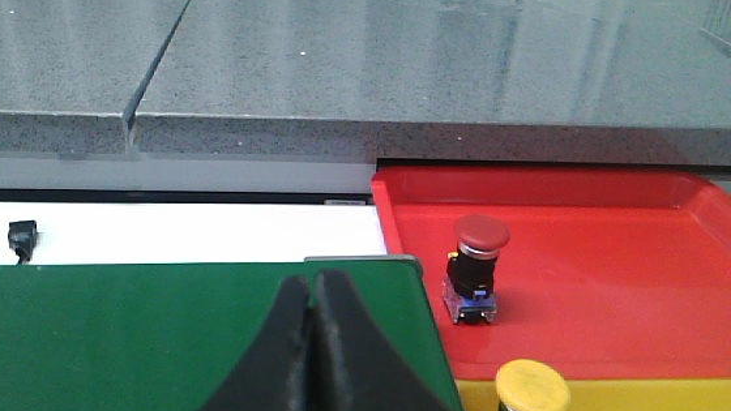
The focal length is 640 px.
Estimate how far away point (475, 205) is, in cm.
61.9
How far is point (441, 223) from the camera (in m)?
0.59
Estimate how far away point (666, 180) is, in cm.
61.0
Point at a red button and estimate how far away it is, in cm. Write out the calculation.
Pixel: (486, 234)
Opposite edges: (456, 224), (507, 241)
Apparent size = √((507 − 456)² + (241 − 224)²) = 54 px
Actual size ≈ 3.6 cm
Distance = focal length × actual size / apparent size = 640 × 3.6 / 54 = 42.7 cm
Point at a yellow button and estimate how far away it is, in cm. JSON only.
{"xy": [531, 390], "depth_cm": 33.3}
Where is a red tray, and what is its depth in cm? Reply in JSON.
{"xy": [614, 268], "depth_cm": 54.5}
